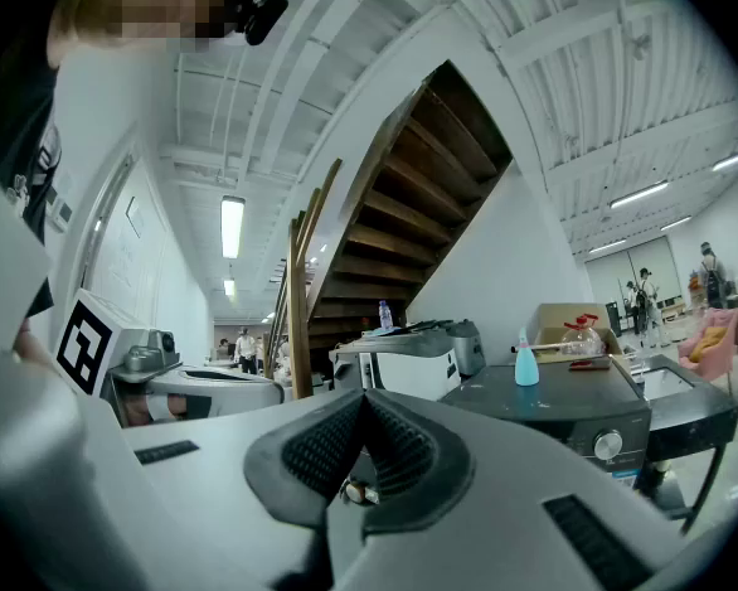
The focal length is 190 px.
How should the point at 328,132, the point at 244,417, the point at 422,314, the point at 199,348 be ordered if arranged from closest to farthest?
the point at 244,417, the point at 328,132, the point at 422,314, the point at 199,348

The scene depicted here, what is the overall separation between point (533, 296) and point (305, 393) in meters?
2.241

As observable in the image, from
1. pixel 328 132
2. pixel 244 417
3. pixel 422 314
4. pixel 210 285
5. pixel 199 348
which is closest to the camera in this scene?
pixel 244 417

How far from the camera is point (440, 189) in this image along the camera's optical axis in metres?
1.481

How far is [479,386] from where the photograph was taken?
0.627 meters

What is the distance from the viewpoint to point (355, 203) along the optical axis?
1159mm

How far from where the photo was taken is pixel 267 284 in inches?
157.45

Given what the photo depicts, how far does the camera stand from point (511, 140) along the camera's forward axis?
1034mm

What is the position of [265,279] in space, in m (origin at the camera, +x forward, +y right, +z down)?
(3.703, -2.198, -0.339)

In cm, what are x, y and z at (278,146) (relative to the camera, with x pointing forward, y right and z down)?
(102.7, -62.5, -102.4)

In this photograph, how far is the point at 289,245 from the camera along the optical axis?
1873 mm

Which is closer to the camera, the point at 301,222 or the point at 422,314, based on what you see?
the point at 301,222

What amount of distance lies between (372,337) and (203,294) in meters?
4.398

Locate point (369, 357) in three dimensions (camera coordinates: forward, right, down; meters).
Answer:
(0.943, 0.003, 0.317)

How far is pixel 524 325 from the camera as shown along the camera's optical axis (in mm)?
1437

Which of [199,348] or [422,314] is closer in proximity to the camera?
[422,314]

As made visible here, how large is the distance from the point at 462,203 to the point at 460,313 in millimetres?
1173

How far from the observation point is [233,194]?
1.393 meters

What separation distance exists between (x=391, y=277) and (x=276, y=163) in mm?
1551

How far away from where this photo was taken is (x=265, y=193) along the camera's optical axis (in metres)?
1.697

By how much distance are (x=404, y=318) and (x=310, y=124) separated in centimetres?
230.6

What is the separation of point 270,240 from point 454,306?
8.527 feet

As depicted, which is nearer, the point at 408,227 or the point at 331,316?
the point at 408,227
